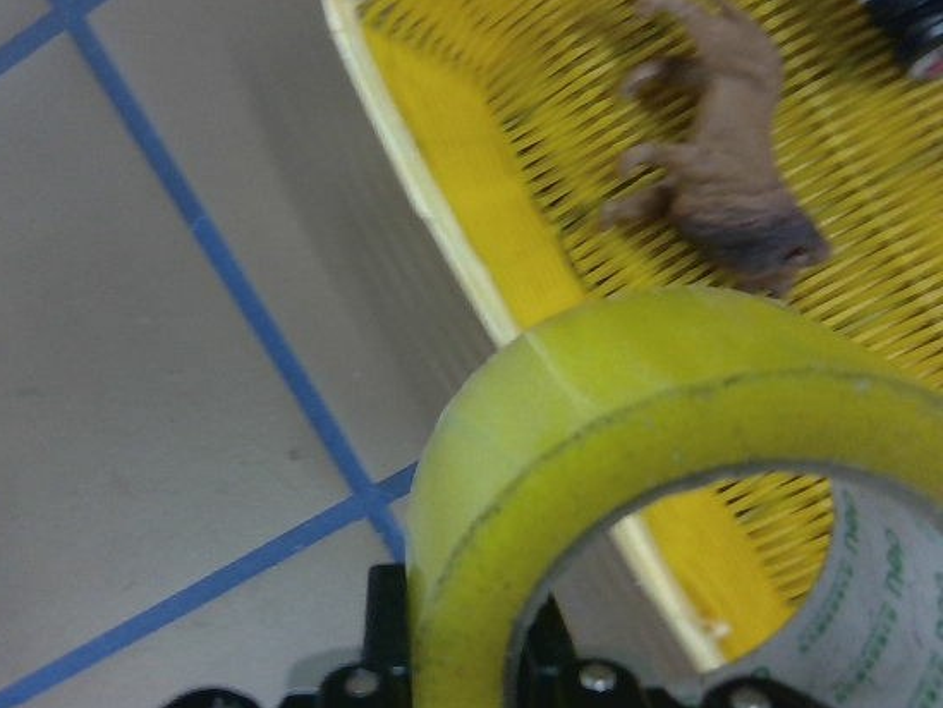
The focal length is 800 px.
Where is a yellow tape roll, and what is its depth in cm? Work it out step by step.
Location: (631, 396)
Opposite edges: (411, 590), (861, 350)
Size in pixels = √((861 - 411)² + (590 - 350)²) = 510 px
Real size ≈ 8.2 cm
Distance = focal length × real size / size in pixels = 800 × 8.2 / 510 = 12.9 cm
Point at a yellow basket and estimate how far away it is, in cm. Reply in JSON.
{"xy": [490, 35], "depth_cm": 30.0}
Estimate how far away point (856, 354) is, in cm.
12.4
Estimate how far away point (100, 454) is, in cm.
35.2
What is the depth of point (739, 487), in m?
0.311
